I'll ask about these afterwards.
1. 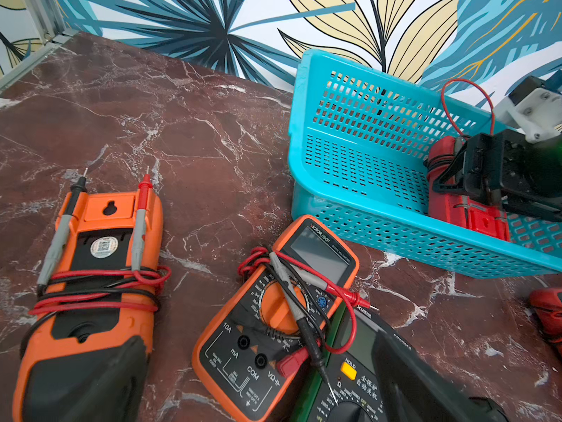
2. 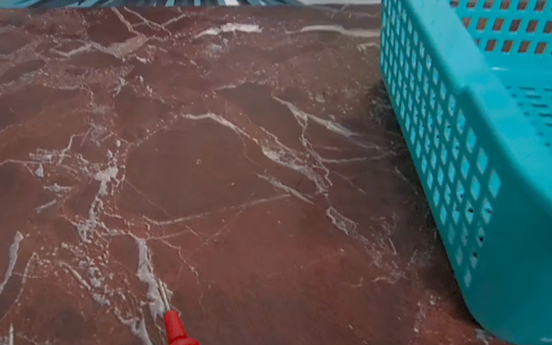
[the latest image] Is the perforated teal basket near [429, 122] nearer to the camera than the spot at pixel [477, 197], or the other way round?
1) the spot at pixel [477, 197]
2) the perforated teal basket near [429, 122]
1
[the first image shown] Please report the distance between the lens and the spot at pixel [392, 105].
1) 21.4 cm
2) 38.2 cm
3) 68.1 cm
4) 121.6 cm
2
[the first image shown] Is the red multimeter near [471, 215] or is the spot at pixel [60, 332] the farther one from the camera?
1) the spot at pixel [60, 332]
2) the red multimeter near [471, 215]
2
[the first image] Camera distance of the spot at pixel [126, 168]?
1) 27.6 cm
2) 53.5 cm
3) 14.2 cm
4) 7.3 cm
1
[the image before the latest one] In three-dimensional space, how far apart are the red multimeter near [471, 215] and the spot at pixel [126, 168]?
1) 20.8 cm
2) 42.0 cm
2
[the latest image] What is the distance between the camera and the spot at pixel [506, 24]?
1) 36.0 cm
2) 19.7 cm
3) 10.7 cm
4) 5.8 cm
1
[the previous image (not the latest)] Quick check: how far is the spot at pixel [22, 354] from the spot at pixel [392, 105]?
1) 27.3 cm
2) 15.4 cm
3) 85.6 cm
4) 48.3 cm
4
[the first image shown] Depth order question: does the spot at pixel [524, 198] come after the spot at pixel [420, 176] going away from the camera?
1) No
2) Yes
1
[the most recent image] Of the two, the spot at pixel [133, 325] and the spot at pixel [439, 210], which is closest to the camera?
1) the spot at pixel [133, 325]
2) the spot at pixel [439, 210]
1
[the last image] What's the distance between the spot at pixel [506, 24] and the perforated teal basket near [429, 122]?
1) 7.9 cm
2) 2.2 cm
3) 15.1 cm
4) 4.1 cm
3
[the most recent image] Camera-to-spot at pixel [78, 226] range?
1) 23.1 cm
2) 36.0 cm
1
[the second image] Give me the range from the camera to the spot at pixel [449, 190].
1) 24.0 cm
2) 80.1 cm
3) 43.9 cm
1
